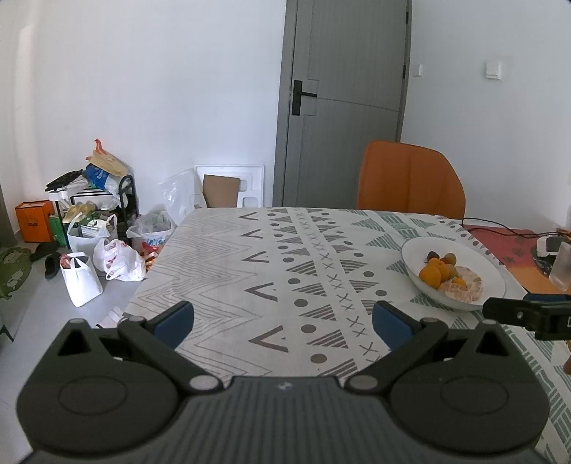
lens-to-pixel (59, 209) distance - 1.494 meters
Distance (pixel (128, 265), pixel (158, 70)) - 1.221 meters
camera depth of pixel (315, 236) - 0.516 meters
pixel (128, 265) observed depth - 1.341 meters
distant one of pixel (340, 264), pixel (158, 70) - pixel (158, 70)
